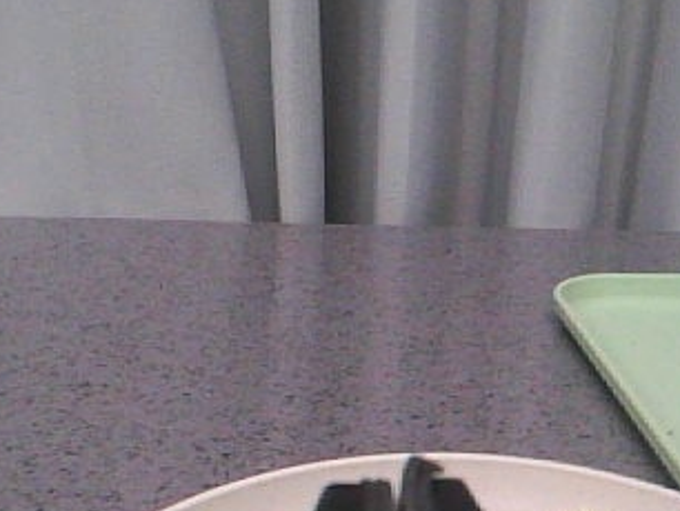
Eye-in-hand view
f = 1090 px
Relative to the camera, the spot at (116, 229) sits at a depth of 62 cm.
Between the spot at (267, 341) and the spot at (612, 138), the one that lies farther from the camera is the spot at (612, 138).
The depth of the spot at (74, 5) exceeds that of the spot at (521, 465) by 31 cm.
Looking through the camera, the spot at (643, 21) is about 65 cm away.
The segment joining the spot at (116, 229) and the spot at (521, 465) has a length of 37 cm.
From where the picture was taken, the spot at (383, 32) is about 63 cm away.
